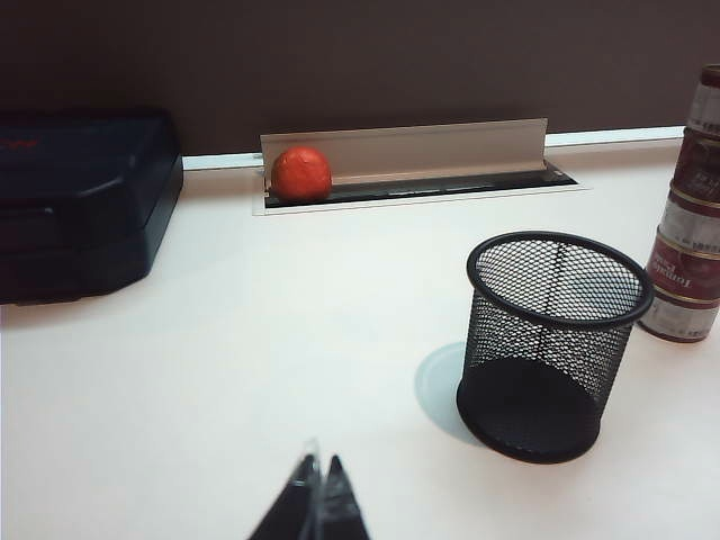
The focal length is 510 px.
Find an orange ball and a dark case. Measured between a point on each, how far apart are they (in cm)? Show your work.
Orange ball: at (302, 172), depth ~ 57.0 cm
Dark case: at (79, 198), depth ~ 38.1 cm
Gap across the image ~ 15.1 cm
Depth gap = 57.0 - 38.1 = 18.9 cm
Straight-line distance = sqrt(gap across the image**2 + depth gap**2) = sqrt(15.1**2 + 18.9**2) = 24.2 cm
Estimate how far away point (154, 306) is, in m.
0.408
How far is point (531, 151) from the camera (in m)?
0.681
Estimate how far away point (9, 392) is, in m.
0.327
